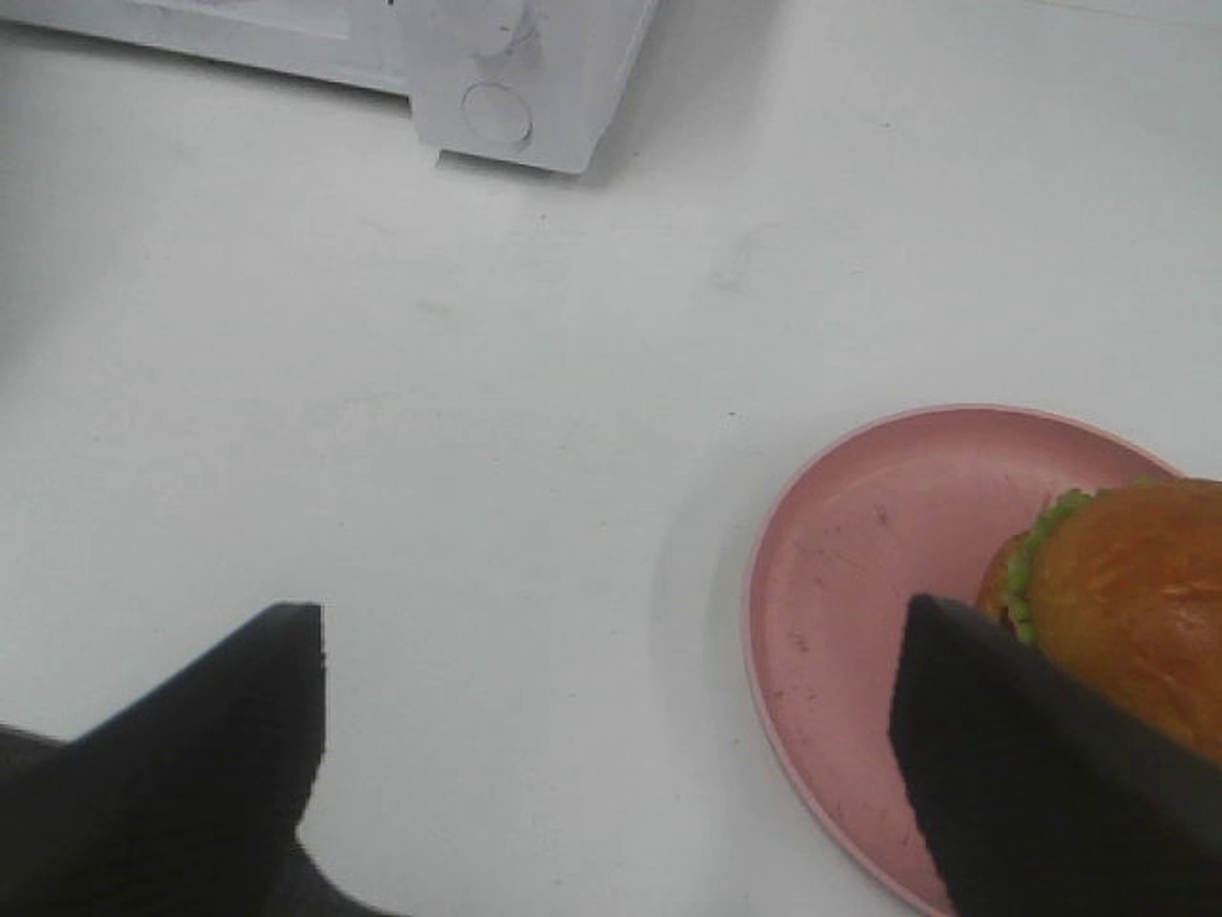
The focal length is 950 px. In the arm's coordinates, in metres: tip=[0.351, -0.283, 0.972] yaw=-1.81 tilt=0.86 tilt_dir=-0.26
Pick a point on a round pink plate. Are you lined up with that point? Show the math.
Round pink plate: at (860, 575)
Spot straight below the gripper: (581, 843)
Offset right in the image: about 0.111 m
Offset up in the image: about 0.097 m
Image right, in the arm's axes = (cos(yaw), sin(yaw)) = (cos(-1.81), sin(-1.81)) = (-0.237, -0.972)
Image up, in the arm's axes = (-sin(yaw), cos(yaw)) = (0.972, -0.237)
Move = offset right * image right + offset up * image up = 0.111 * (-0.237, -0.972) + 0.097 * (0.972, -0.237) = (0.068, -0.131) m
New position = tip + move = (0.351, -0.283) + (0.068, -0.131) = (0.419, -0.414) m
Length of the move = sqrt(0.068^2 + (-0.131)^2) = 0.148 m
Lined up (within 0.02 m)? 0.148 >= 0.02, so no
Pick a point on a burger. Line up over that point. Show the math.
Burger: at (1137, 602)
Spot straight below the gripper: (581, 843)
Offset right in the image: about 0.164 m
Offset up in the image: about 0.058 m
Image right, in the arm's axes = (cos(yaw), sin(yaw)) = (cos(-1.81), sin(-1.81)) = (-0.237, -0.972)
Image up, in the arm's axes = (-sin(yaw), cos(yaw)) = (0.972, -0.237)
Move = offset right * image right + offset up * image up = 0.164 * (-0.237, -0.972) + 0.058 * (0.972, -0.237) = (0.018, -0.173) m
New position = tip + move = (0.351, -0.283) + (0.018, -0.173) = (0.369, -0.456) m
Length of the move = sqrt(0.018^2 + (-0.173)^2) = 0.174 m
Lined up before the move (within 0.02 m)? 0.174 >= 0.02, so no
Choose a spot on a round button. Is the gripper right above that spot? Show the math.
Round button: at (499, 115)
Spot straight below the gripper: (581, 843)
Offset right in the image: about -0.042 m
Offset up in the image: about 0.332 m
Image right, in the arm's axes = (cos(yaw), sin(yaw)) = (cos(-1.81), sin(-1.81)) = (-0.237, -0.972)
Image up, in the arm's axes = (-sin(yaw), cos(yaw)) = (0.972, -0.237)
Move = offset right * image right + offset up * image up = -0.042 * (-0.237, -0.972) + 0.332 * (0.972, -0.237) = (0.333, -0.038) m
New position = tip + move = (0.351, -0.283) + (0.333, -0.038) = (0.684, -0.321) m
Length of the move = sqrt(0.333^2 + (-0.038)^2) = 0.335 m
Lined up (within 0.02 m)? 0.335 >= 0.02, so no
